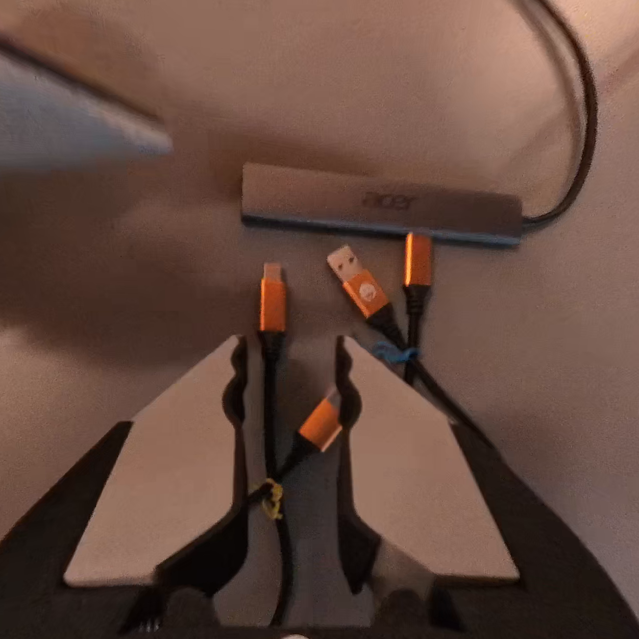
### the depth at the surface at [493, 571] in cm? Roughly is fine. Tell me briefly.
Roughly 6cm from the viewpoint.

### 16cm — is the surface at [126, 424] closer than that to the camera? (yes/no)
yes

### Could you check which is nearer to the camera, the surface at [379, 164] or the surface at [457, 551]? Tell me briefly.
Looks like the surface at [457, 551].

